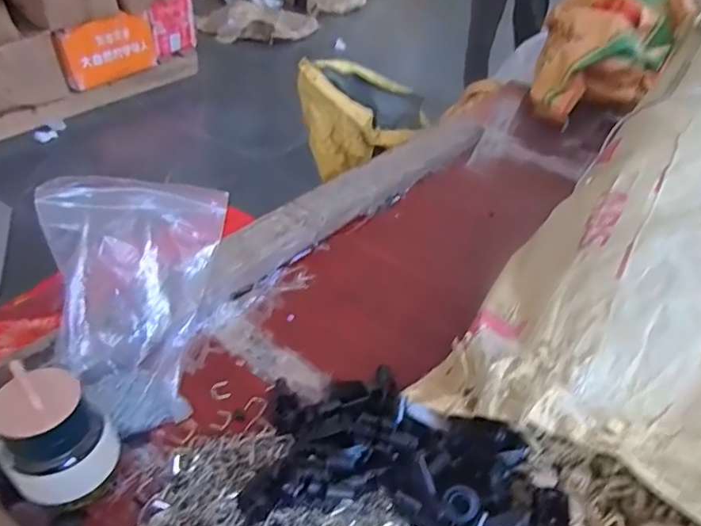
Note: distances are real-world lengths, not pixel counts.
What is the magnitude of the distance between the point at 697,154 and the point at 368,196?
1.314ft

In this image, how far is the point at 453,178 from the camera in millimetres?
892

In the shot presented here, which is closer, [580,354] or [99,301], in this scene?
[580,354]

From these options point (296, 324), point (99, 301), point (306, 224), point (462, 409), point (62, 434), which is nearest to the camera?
point (62, 434)

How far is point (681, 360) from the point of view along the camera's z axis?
1.329 ft

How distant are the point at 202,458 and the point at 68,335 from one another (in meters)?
0.160

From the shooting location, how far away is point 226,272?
0.624 meters

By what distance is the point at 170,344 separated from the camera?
0.504 metres

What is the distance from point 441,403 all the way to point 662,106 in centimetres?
43.1

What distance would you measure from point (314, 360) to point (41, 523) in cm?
28.6

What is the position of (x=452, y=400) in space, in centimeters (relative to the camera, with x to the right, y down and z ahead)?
(8.6, 11.6, 43.9)

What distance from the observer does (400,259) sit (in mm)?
727

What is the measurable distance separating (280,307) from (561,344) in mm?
325

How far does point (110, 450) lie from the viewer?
1.401 ft

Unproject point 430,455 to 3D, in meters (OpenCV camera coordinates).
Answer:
(0.065, 0.155, 0.419)

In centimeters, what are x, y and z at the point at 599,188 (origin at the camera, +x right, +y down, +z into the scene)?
(25.7, -7.6, 55.8)

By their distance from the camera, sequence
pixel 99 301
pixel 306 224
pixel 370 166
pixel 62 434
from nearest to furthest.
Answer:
pixel 62 434 < pixel 99 301 < pixel 306 224 < pixel 370 166

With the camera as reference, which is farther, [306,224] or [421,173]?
[421,173]

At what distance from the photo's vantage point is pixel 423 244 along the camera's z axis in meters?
0.752

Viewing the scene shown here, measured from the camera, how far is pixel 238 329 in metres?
0.607

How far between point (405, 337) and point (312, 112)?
991 mm

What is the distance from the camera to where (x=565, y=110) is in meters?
0.971

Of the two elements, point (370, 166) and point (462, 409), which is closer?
point (462, 409)
